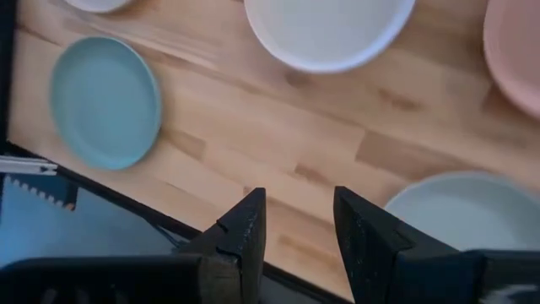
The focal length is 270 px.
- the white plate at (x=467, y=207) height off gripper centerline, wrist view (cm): down: 12
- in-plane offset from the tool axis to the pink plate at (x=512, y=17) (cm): right: 23 and up: 9
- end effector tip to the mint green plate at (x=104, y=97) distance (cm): 41
